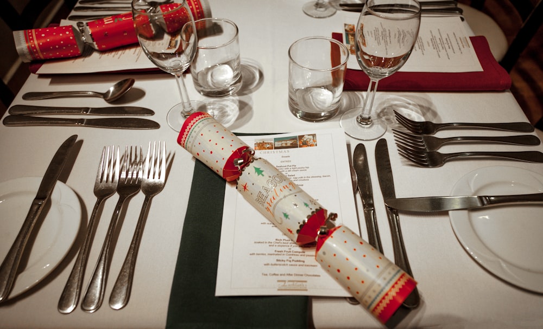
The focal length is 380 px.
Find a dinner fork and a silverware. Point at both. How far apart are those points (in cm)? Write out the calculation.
Dinner fork: at (102, 194), depth ~ 45.7 cm
Silverware: at (393, 214), depth ~ 43.2 cm
Difference in the image plane ~ 33.8 cm
Depth difference = 45.7 - 43.2 = 2.5 cm
Straight-line distance = sqrt(difference in the image plane**2 + depth difference**2) = sqrt(33.8**2 + 2.5**2) = 33.9 cm
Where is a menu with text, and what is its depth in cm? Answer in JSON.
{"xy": [264, 240], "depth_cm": 41.5}
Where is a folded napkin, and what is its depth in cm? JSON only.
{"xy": [438, 78], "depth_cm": 57.9}
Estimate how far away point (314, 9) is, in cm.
73.9
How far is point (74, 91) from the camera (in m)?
0.594
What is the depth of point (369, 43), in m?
0.462
